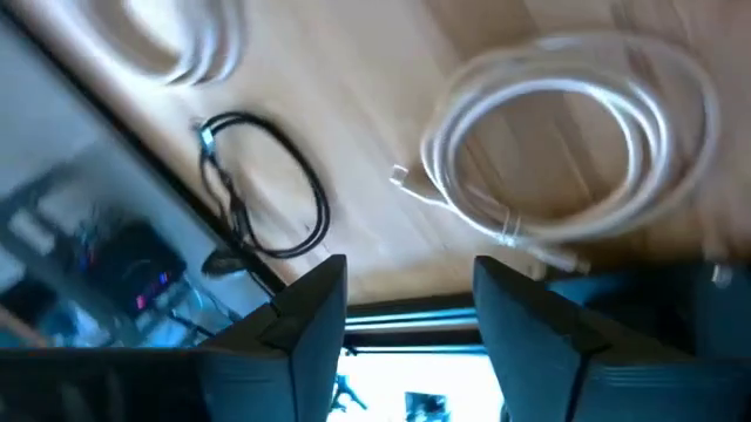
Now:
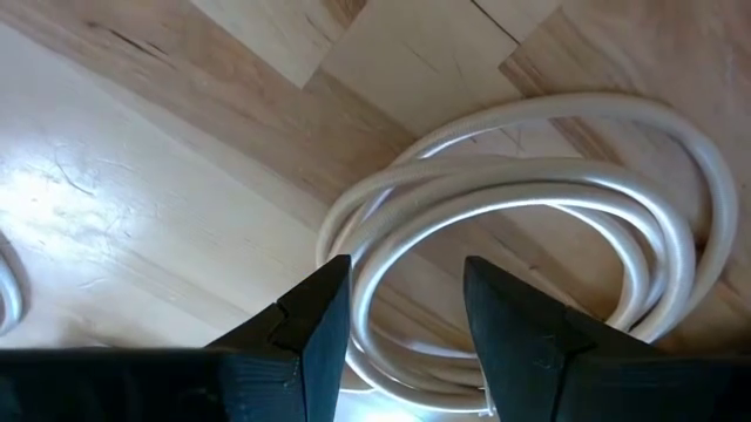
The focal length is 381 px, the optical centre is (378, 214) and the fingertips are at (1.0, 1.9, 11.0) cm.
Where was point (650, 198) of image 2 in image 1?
[662, 116]
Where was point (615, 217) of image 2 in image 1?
[637, 123]
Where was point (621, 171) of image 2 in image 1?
[654, 91]
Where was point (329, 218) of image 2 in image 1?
[459, 72]
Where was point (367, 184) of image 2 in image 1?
[497, 54]
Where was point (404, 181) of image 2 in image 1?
[520, 57]
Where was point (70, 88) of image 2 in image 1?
out of view
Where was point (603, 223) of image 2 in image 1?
[627, 122]
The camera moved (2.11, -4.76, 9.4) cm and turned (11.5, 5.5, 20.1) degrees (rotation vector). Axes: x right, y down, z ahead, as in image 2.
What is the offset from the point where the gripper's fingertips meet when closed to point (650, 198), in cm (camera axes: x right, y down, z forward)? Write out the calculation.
Match in image 1: (662, 116)
Lens distortion: small
With the camera's turn undone = (662, 116) rotated by (-11.5, -5.5, -20.1) degrees = (565, 121)
Shift in x = 565 - 650 = -85 px
Pixels from centre = 565 - 378 = 187 px
Depth = (focal length * move right - pixels from centre * move ahead) / shift = (381 * 2.11 - 187 * 9.4) / (-85) = (803.91 - 1757.8) / (-85) = -953.89 / (-85) = 11.2 cm
Right of the camera = (x - centre x) * depth / focal length = (650 - 378) * 11.2 / 381 = 8.0 cm
Down from the camera = (y - centre y) * depth / focal length = (198 - 214) * 11.2 / 381 = -0.5 cm
Offset = (right, down, depth) - fingertips = (8.0, -0.5, 11.2) - (1.0, 1.9, 11.0) = (7.0, -2.4, 0.2) cm
Between the fingers? no
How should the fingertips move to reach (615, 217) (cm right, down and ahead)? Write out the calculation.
Match in image 1: (637, 123)
Lens distortion: small
With the camera's turn undone = (637, 123) rotated by (-11.5, -5.5, -20.1) degrees = (548, 134)
Shift in y = 134 - 217 = -83 px
Pixels from centre = 134 - 214 = -80 px
Depth = (focal length * move down - pixels from centre * move ahead) / shift = (381 * (-4.76) - (-80) * 9.4) / (-83) = (-1813.56 - (-752)) / (-83) = -1061.56 / (-83) = 12.8 cm
Right of the camera = (x - centre x) * depth / focal length = (615 - 378) * 12.8 / 381 = 8.0 cm
Down from the camera = (y - centre y) * depth / focal length = (217 - 214) * 12.8 / 381 = 0.1 cm
Offset = (right, down, depth) - fingertips = (8.0, 0.1, 12.8) - (1.0, 1.9, 11.0) = (7.0, -1.8, 1.8) cm
Between the fingers? no
